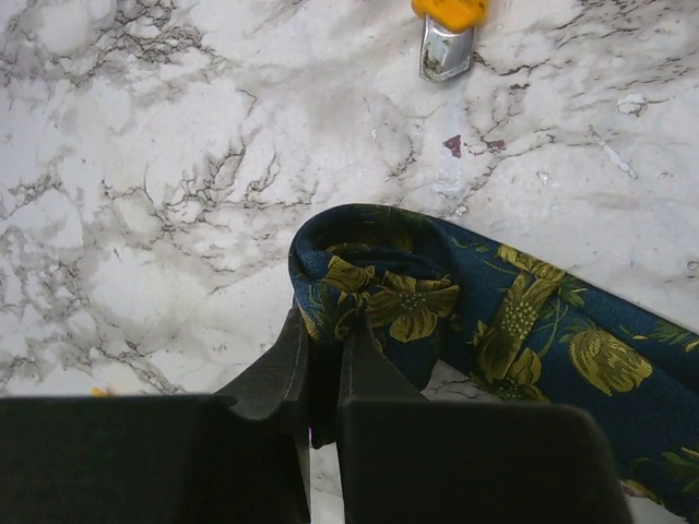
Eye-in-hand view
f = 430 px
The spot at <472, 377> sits 0.170m from the camera.
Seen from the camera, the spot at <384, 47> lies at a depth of 0.190m.
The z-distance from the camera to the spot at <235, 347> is 0.247m.
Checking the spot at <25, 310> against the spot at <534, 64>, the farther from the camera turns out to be the spot at <25, 310>.
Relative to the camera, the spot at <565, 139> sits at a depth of 0.154m.
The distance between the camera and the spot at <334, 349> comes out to 0.115m.
